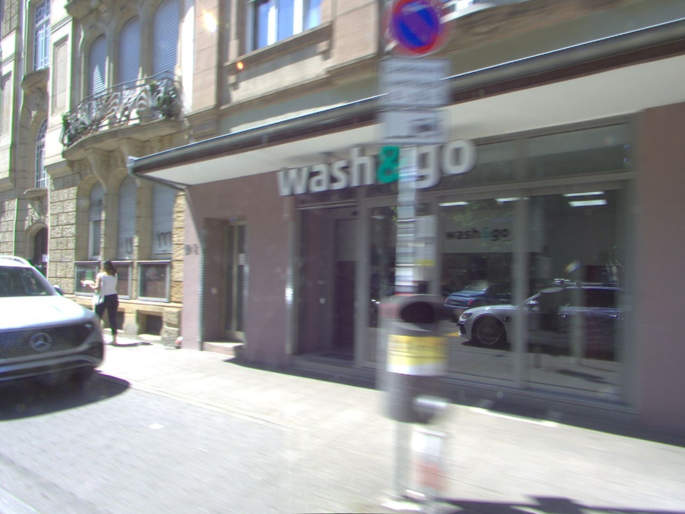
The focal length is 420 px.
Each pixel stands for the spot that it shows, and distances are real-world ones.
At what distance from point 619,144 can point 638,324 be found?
5.59 feet

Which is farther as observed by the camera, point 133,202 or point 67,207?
point 67,207

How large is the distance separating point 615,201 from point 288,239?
4.43 m

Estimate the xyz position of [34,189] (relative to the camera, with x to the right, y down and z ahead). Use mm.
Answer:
(-8986, -1883, 12326)

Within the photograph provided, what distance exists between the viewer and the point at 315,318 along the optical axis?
7197 millimetres

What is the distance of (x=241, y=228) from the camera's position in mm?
7177

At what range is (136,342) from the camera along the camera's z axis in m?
8.47

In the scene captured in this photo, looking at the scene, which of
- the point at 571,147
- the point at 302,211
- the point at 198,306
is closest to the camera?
the point at 571,147

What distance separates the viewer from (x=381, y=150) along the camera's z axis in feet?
9.21

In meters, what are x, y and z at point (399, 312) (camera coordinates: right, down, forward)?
(0.80, 0.75, 5.93)

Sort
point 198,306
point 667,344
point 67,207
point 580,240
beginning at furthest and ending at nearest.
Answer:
point 67,207
point 580,240
point 198,306
point 667,344

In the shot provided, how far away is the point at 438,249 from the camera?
10.5 m

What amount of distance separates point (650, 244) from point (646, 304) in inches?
21.6

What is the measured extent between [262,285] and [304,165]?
2.11m

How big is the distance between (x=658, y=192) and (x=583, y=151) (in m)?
1.49

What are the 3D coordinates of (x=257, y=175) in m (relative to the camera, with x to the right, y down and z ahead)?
(-1.43, -1.31, 7.04)

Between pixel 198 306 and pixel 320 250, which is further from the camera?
pixel 198 306

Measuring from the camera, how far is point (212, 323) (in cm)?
816

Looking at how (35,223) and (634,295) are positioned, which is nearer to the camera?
(634,295)

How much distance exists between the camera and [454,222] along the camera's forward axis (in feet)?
33.6

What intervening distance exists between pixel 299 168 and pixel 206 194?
270cm

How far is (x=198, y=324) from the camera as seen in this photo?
26.2 feet

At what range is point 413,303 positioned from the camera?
5343 mm
